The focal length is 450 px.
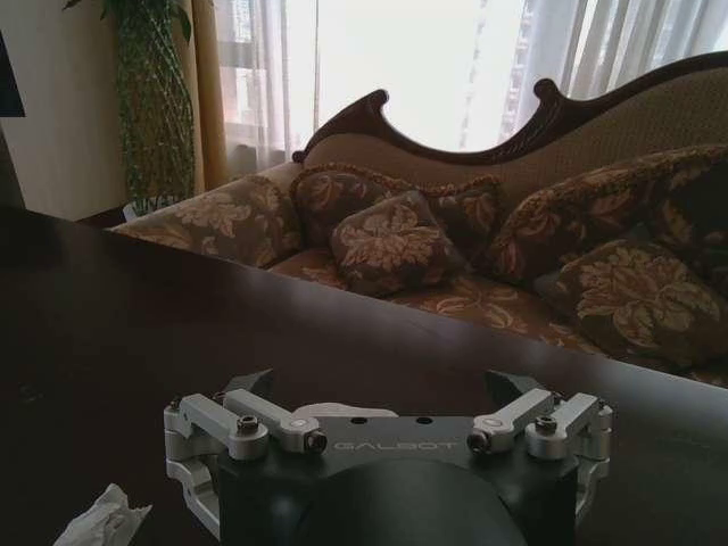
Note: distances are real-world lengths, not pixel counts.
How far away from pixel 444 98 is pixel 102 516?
2125 millimetres

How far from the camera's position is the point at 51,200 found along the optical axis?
231.0 centimetres

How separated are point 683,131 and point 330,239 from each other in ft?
3.46

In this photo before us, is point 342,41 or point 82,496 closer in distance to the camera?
point 82,496

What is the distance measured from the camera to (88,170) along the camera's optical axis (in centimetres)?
245.1

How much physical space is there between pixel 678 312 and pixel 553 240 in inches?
13.75

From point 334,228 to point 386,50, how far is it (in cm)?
107.8

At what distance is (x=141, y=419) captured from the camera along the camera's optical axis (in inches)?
11.87

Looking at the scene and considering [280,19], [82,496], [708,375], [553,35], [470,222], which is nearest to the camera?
[82,496]

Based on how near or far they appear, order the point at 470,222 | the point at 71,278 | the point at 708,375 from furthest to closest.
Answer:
the point at 470,222 → the point at 708,375 → the point at 71,278

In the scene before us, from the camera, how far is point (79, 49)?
2247 mm

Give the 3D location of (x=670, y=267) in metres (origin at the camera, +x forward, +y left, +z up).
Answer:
(1.077, -0.760, 0.019)

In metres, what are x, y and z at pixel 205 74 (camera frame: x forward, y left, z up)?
(2.355, 0.818, 1.071)

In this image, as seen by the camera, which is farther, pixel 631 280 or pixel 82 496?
pixel 631 280

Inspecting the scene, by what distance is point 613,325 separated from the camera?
3.382 feet

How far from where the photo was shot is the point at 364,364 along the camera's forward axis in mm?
367

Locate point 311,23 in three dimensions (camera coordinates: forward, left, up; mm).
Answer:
(2139, 232, 1220)

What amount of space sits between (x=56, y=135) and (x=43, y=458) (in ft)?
8.32

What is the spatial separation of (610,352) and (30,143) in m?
2.58

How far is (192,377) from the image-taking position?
0.34m

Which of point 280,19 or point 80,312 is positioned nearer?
point 80,312

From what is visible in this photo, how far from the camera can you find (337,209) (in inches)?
58.15

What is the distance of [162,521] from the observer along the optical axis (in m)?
0.24
